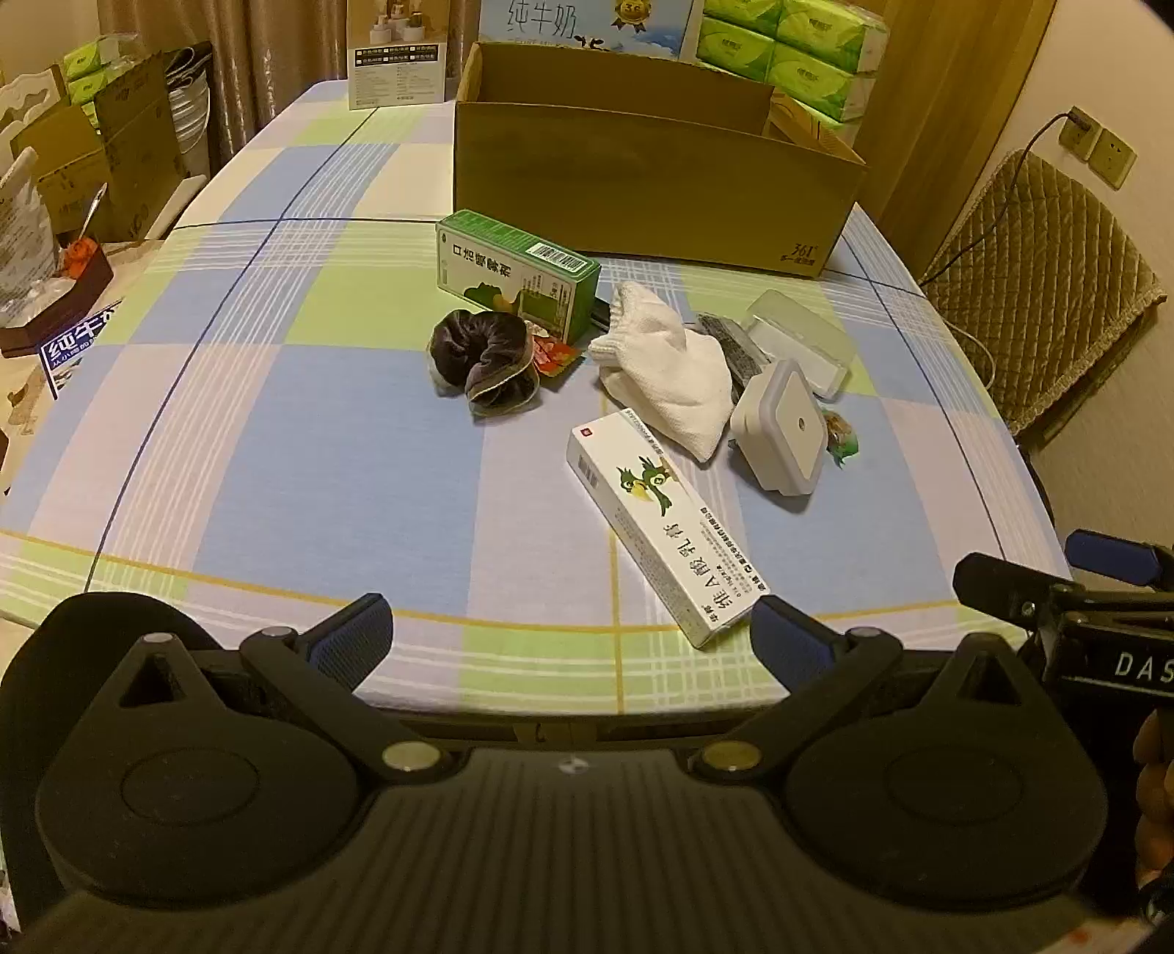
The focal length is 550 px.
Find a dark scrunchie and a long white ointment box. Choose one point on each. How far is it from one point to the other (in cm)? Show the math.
Dark scrunchie: pixel (485, 360), depth: about 29.2 cm
Long white ointment box: pixel (661, 522), depth: about 25.9 cm
Difference across the image: about 12.3 cm
Depth difference = 29.2 - 25.9 = 3.3 cm
Total distance = sqrt(difference across the image^2 + depth difference^2) = sqrt(12.3^2 + 3.3^2) = 12.7 cm
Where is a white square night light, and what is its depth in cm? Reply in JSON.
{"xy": [778, 426], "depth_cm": 27.5}
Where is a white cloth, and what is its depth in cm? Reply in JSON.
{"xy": [668, 368], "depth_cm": 30.7}
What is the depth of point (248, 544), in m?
0.247
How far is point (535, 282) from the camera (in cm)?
33.1
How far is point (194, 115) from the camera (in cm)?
100.4
